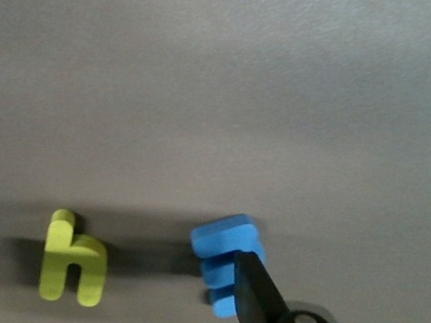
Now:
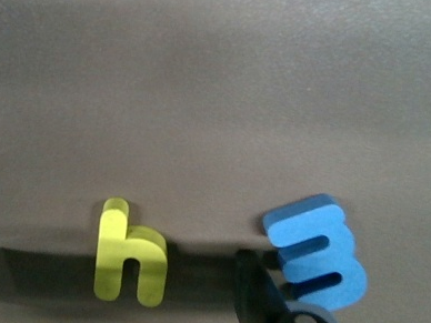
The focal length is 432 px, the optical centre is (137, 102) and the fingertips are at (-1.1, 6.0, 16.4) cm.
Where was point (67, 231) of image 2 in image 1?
[15, 236]
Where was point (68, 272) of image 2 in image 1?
[14, 272]
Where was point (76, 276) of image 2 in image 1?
[21, 276]
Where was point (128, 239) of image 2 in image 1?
[73, 247]
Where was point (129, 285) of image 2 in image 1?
[70, 287]
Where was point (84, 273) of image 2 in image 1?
[30, 274]
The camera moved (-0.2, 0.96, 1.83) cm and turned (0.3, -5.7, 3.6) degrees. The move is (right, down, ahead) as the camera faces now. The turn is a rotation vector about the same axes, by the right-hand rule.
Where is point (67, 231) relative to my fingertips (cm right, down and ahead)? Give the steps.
Match in image 1: (15, 236)
Lens distortion: small, but the parallax is too slight for a reliable depth
Estimated depth ~ 14.6 cm
Right of the camera = (x - centre x) * depth / focal length = (67 - 137) * 14.6 / 432 = -2.4 cm
Down from the camera = (y - centre y) * depth / focal length = (231 - 102) * 14.6 / 432 = 4.4 cm
Offset = (right, down, depth) - fingertips = (-2.4, 4.4, 14.6) - (-1.1, 6.0, 16.4) = (-1.3, -1.6, -1.8) cm
If I closed now, would that point be between the fingertips? no
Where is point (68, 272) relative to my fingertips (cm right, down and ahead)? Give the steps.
Match in image 1: (14, 272)
Lens distortion: small
With the camera's turn undone = (14, 272) rotated by (-0.3, 5.7, -3.6) degrees = (70, 277)
Parallax in y = 277 - 272 = 5 px, too small to triangulate
Estimated depth ~ 15.0 cm
Right of the camera = (x - centre x) * depth / focal length = (68 - 137) * 15.0 / 432 = -2.4 cm
Down from the camera = (y - centre y) * depth / focal length = (272 - 102) * 15.0 / 432 = 5.9 cm
Offset = (right, down, depth) - fingertips = (-2.4, 5.9, 15.0) - (-1.1, 6.0, 16.4) = (-1.3, -0.1, -1.4) cm
If I closed now, would that point be between the fingertips? yes
